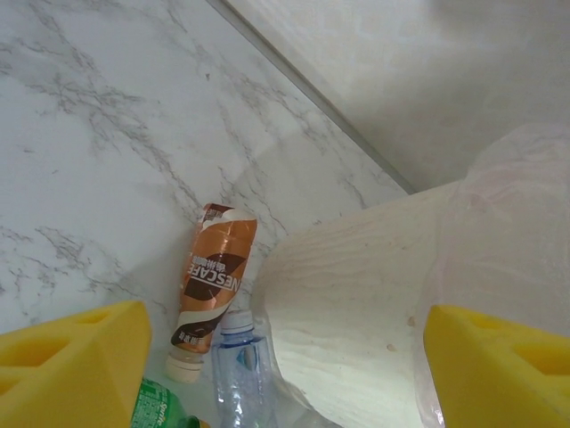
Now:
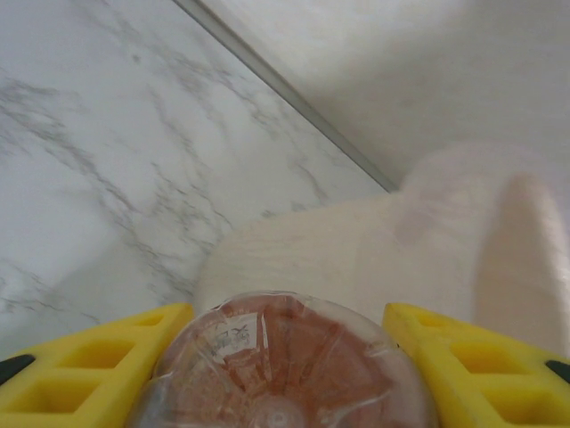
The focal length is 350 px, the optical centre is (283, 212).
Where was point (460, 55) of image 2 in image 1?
[502, 70]
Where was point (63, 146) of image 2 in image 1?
[145, 145]
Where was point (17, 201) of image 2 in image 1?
[106, 190]
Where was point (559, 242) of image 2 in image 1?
out of view
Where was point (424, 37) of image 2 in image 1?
[467, 54]
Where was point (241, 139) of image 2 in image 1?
[295, 152]
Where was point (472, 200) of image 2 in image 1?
[552, 155]
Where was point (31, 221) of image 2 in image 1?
[116, 209]
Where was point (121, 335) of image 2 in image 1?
on the gripper
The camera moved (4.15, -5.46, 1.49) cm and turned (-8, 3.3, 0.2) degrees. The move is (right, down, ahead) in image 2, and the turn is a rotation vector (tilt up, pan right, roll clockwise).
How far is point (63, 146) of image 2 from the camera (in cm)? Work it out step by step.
In image 1: (145, 145)
Lens distortion: small
Without the rotation = (145, 145) rotated by (8, -3.3, -0.2) degrees = (115, 91)
Parallax in y = 91 - 146 = -55 px
Pixels from centre = 91 - 212 = -121 px
Depth = (focal length · move down - pixels from centre · move ahead) / parallax = (350 · (-5.46) - (-121) · 1.49) / (-55) = (-1911 - (-180.29)) / (-55) = -1730.71 / (-55) = 31.5 cm
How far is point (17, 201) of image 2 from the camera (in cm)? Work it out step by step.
In image 1: (106, 190)
Lens distortion: small
Without the rotation = (106, 190) rotated by (8, -3.3, -0.2) degrees = (76, 139)
Parallax in y = 139 - 201 = -62 px
Pixels from centre = 139 - 212 = -73 px
Depth = (focal length · move down - pixels from centre · move ahead) / parallax = (350 · (-5.46) - (-73) · 1.49) / (-62) = (-1911 - (-108.77)) / (-62) = -1802.23 / (-62) = 29.1 cm
